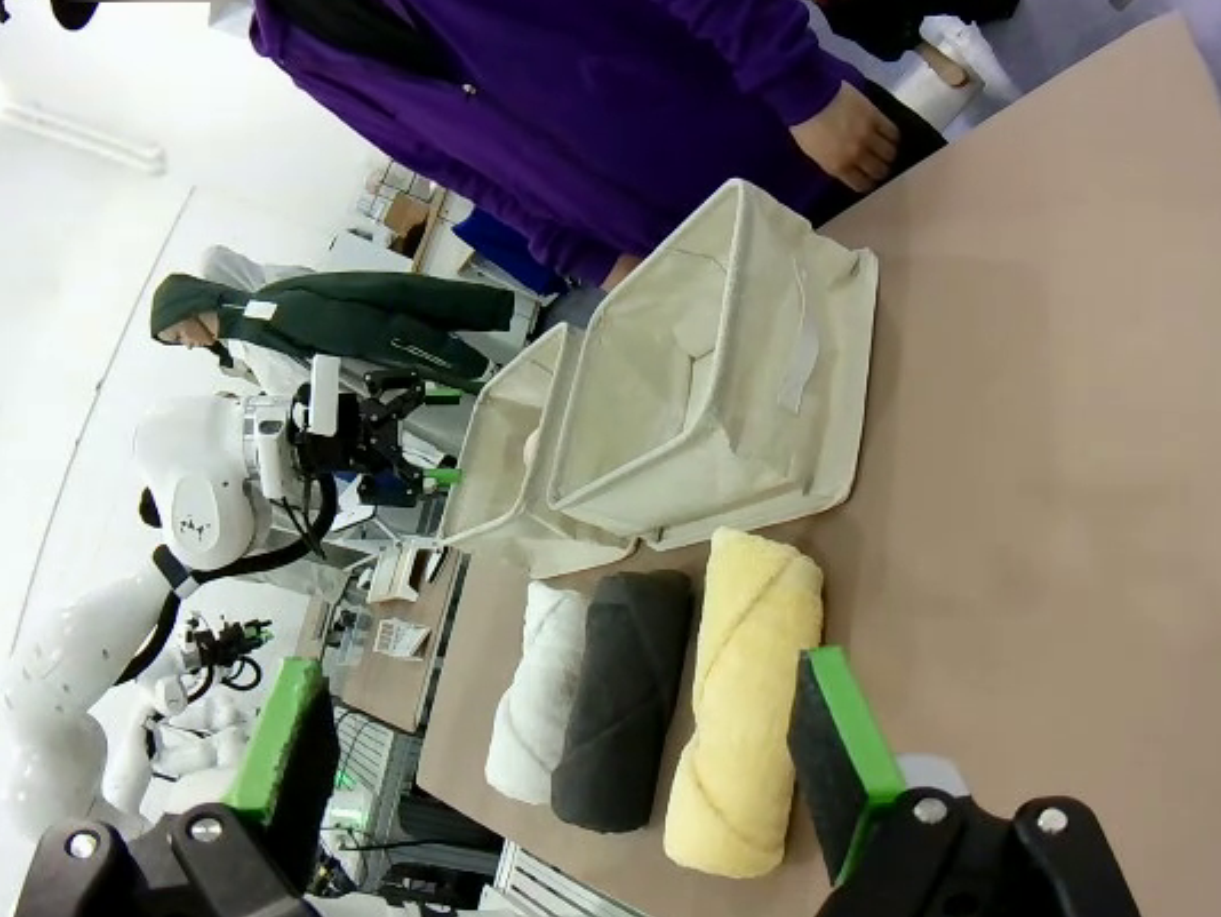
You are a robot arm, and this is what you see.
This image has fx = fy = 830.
**How broad is the dark grey towel @ <639, 618>?**
8.0 cm.

**Work out which of the yellow towel @ <730, 796> and the white towel @ <527, 739> is closer to the camera.**
The yellow towel.

**Please compute the straight-line distance between the yellow towel @ <730, 796> and the dark grey towel @ <639, 618>.**
20.7 cm.

